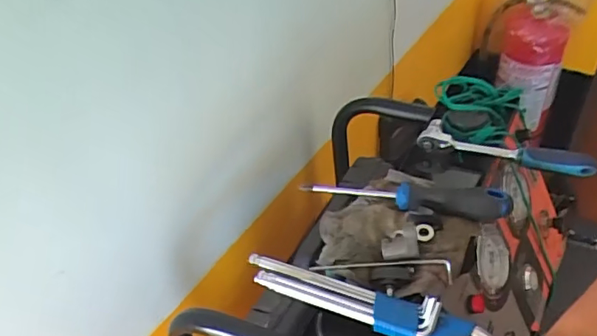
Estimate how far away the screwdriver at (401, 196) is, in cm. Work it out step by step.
Opposite edges: (302, 185), (512, 208)
Real size parallel to the image plane ≈ 21.0 cm
Size in pixels = sqrt((512 - 302)^2 + (208 - 185)^2) = 211 px
Focal length ≈ 540 px
Depth = focal length * real size / size in pixels = 540 * 21.0 / 211 = 53.7 cm
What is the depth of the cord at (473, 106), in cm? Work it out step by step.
Opposite edges: (435, 94), (521, 94)
Real size parallel to the image plane ≈ 10.3 cm
Size in pixels = 521 - 435 = 86 px
Depth = focal length * real size / size in pixels = 540 * 10.3 / 86 = 64.7 cm
